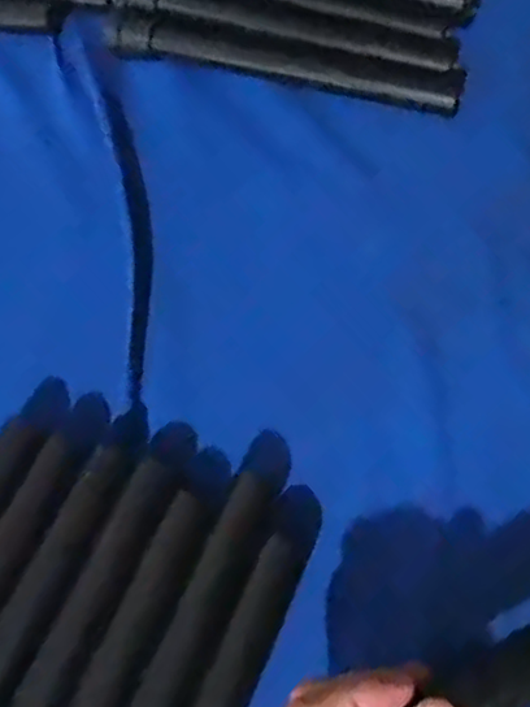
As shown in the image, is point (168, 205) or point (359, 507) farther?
point (168, 205)

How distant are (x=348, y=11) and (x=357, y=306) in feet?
0.691

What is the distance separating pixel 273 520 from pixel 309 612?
0.045 metres

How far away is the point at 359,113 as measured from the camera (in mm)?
487

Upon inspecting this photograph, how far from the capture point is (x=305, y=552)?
408 millimetres

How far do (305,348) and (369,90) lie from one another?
175mm

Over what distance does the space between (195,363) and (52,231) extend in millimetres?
157

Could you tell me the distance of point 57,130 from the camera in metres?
0.553

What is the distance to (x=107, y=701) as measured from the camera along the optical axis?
0.398 m

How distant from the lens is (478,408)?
42.3 cm

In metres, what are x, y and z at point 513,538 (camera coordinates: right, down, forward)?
(0.121, 0.087, 0.389)

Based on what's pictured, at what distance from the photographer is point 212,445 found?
0.444m

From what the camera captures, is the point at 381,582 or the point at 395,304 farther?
the point at 395,304

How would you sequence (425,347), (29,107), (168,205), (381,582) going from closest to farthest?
(381,582) → (425,347) → (168,205) → (29,107)

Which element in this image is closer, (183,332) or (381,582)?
(381,582)

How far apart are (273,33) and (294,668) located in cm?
38.3

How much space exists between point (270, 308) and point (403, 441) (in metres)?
0.110

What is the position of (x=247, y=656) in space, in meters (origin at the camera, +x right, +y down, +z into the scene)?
(-0.005, 0.137, 0.402)

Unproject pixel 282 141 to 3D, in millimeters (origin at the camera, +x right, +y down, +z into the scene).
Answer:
(12, -139, 499)

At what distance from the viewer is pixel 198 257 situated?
49.1cm

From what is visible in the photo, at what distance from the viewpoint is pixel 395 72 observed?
0.488 meters

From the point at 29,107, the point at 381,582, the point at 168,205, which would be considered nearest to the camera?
the point at 381,582

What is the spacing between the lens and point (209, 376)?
463 mm
